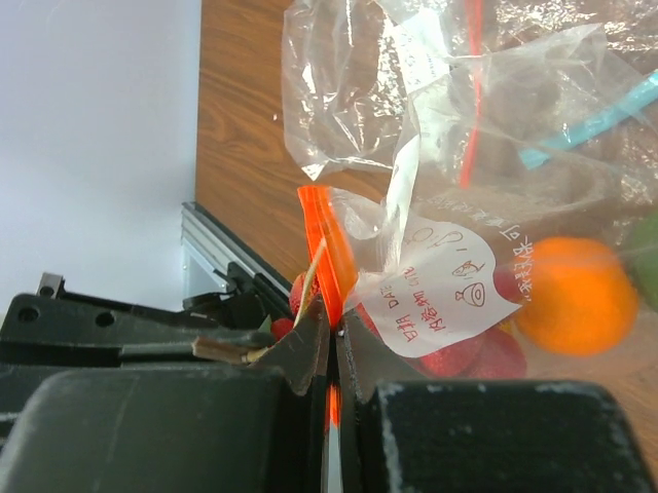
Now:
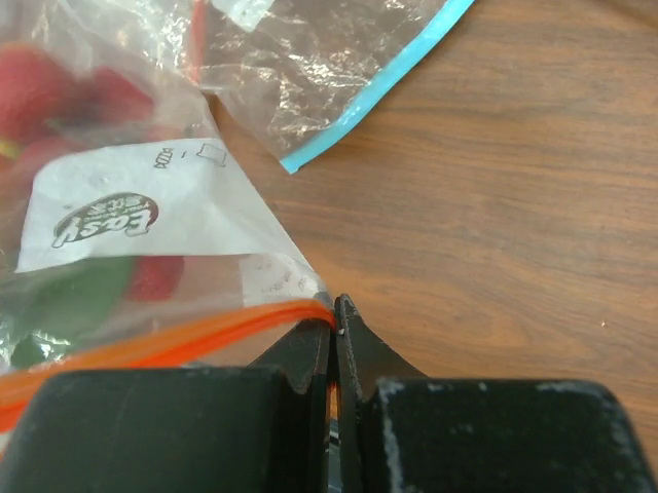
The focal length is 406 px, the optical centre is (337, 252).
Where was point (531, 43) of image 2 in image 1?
out of view
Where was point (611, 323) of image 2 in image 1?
out of view
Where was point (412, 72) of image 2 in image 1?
out of view
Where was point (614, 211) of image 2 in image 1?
out of view
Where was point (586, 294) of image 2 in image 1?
out of view
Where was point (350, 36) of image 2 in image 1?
out of view
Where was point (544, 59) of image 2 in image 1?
out of view
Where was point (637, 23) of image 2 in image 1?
out of view
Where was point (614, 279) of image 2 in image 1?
out of view
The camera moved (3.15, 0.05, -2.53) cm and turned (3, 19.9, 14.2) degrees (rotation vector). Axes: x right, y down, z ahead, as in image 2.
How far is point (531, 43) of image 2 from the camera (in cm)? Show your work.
Same point in image 1: out of view, so can't triangulate
Depth by eye ~ 27.8 cm
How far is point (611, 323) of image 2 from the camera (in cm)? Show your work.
Same point in image 1: out of view, so can't triangulate
Depth by eye ~ 31.6 cm
